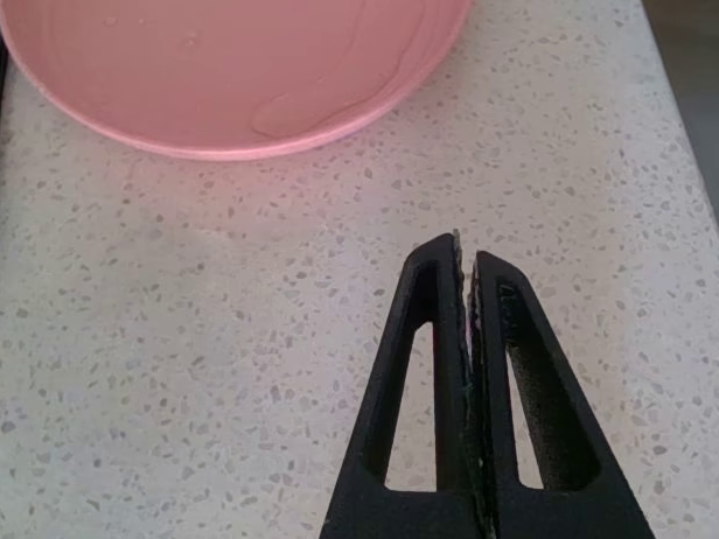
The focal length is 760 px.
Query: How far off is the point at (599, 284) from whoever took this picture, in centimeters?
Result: 29.4
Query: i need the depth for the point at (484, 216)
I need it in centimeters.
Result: 30.9
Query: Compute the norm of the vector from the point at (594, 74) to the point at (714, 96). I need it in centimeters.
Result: 32.3
